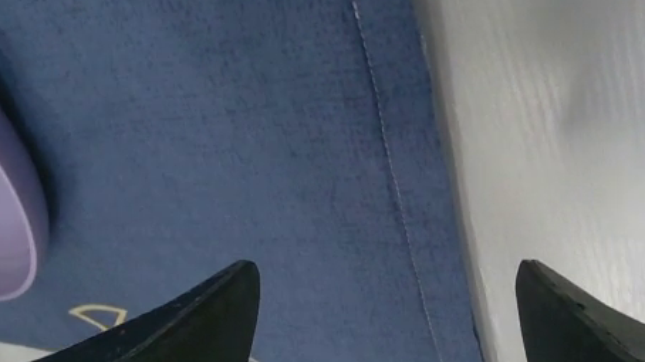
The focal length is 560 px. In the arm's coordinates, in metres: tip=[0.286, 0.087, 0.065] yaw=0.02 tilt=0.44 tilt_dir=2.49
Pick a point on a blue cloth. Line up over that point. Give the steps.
Blue cloth: pixel (212, 74)
Where the gripper would land: (442, 171)
Gap right in the picture ≈ -0.086 m
Gap up in the picture ≈ 0.023 m
Picture right, in the arm's axes = (cos(yaw), sin(yaw)) = (cos(0.02), sin(0.02)) = (1.000, 0.020)
Picture up, in the arm's axes = (-sin(yaw), cos(yaw)) = (-0.020, 1.000)
Move = gap right × picture right + gap up × picture up = -0.086 × (1.000, 0.020) + 0.023 × (-0.020, 1.000) = (-0.086, 0.021) m
Goal = tip + move = (0.286, 0.087) + (-0.086, 0.021) = (0.200, 0.108) m
Distance to move = √((-0.086)² + 0.021²) = 0.089 m
Already lined up (within 0.02 m)? 0.089 ≥ 0.02, so no
